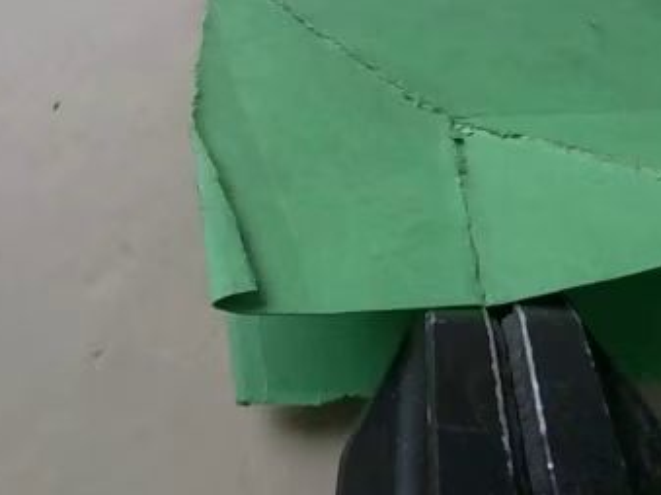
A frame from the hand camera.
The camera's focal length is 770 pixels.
| distance camera to the point at (147, 195) | 4.7 in |
| the point at (351, 215) depth (from camera) | 4.1 in |
| the point at (80, 178) depth (from camera) | 4.8 in |
| depth of the point at (404, 355) | 3.0 in |
| the point at (199, 51) compared to the point at (0, 453), nearer | the point at (0, 453) |
| the point at (147, 195) / the point at (351, 215) distance | 1.4 in |
| sensor-to-point at (248, 416) distance | 4.0 in |
